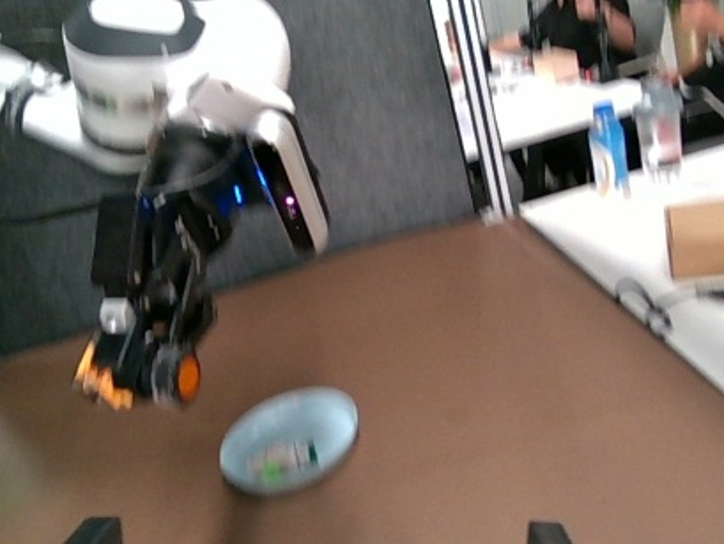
### Tell me if point (x=211, y=215) is nearer to the camera than 100cm. (Y/N)
Y

### Please tell me whether point (x=535, y=348) or point (x=381, y=89) is farther from the camera.
point (x=381, y=89)

### Find the depth of point (x=514, y=514). Answer in centimeters.
67.8cm

### the depth at point (x=484, y=403) in centimeters?
86.6cm

### From the camera's point of view, is point (x=121, y=307) or point (x=558, y=123) farther away?
point (x=558, y=123)

### I'm wondering how far point (x=381, y=89) is from point (x=514, y=514). Answer in centimeters.
99.5cm

